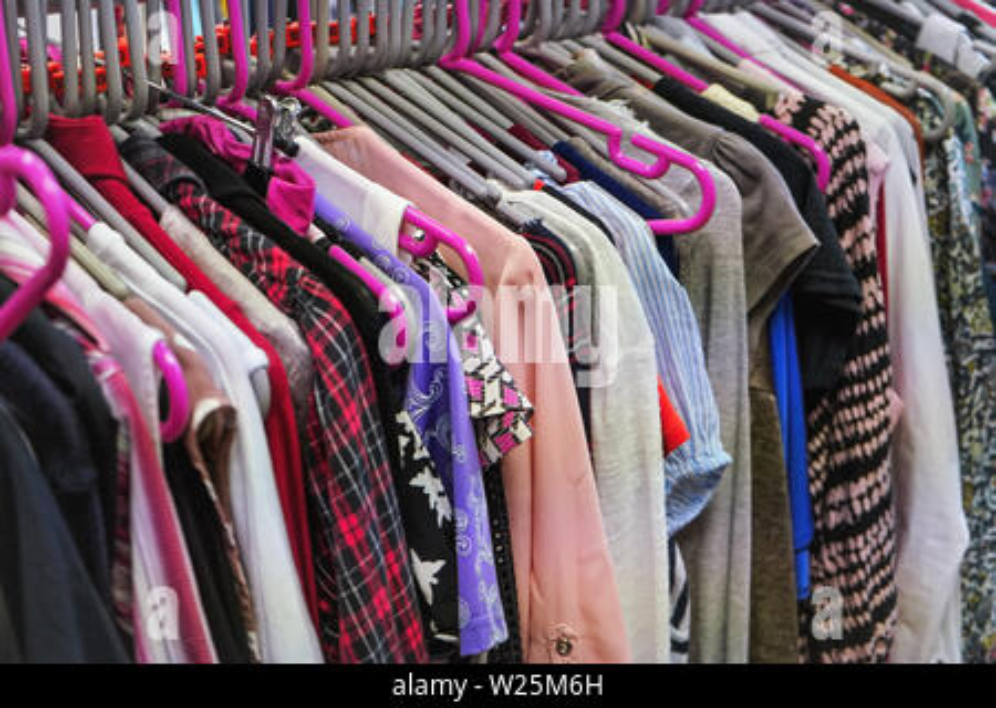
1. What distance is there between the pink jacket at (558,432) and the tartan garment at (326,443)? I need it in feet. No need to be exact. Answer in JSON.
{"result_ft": 1}
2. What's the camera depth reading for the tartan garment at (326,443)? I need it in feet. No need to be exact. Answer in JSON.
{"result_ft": 6}
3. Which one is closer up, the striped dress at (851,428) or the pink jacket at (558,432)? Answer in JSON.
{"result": "pink jacket"}
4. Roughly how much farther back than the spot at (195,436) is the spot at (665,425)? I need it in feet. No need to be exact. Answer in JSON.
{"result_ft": 1}
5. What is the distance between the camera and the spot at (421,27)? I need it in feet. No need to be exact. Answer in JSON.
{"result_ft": 7}
